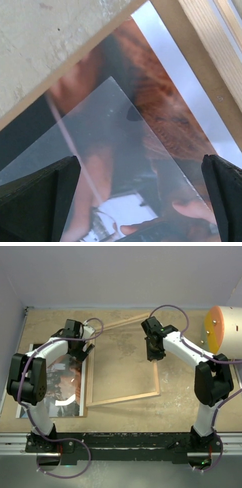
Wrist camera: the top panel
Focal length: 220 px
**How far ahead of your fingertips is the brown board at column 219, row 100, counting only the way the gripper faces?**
3 cm.

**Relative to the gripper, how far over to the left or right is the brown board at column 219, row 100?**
6 cm to the right.

